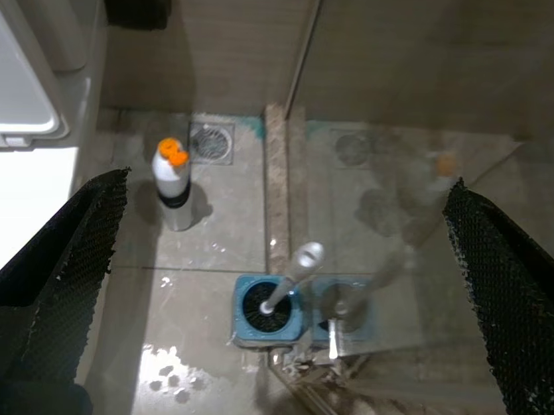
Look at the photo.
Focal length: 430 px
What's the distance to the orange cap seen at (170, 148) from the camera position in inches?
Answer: 24.6
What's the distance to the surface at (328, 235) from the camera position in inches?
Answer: 32.9
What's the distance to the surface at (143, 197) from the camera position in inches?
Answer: 33.7
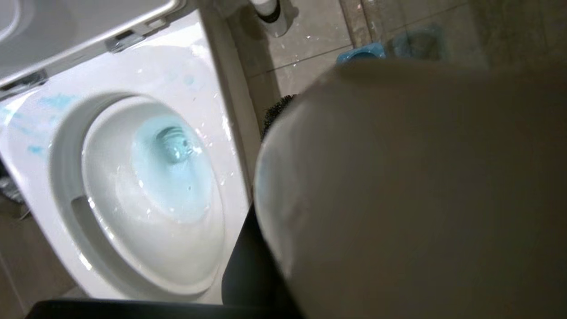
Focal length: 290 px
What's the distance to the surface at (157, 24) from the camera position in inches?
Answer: 15.7
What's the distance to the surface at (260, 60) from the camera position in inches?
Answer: 31.7
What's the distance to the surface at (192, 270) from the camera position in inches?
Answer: 22.3
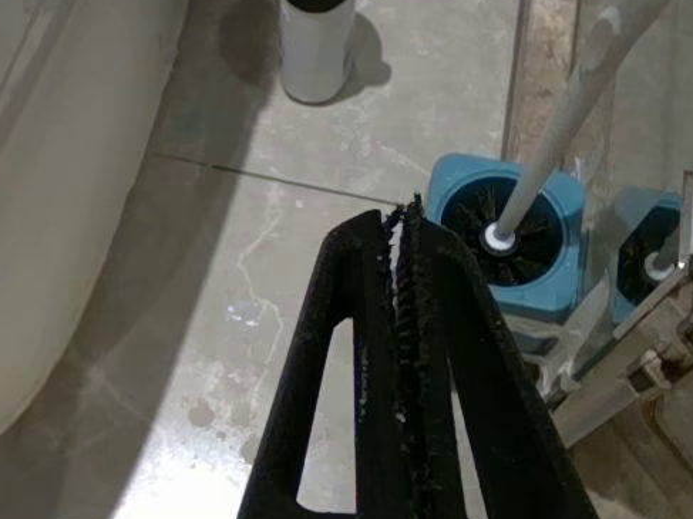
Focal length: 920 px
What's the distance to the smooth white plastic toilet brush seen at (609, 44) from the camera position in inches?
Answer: 15.9
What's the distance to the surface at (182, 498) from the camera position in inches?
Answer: 26.3
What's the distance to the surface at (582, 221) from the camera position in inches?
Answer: 23.0
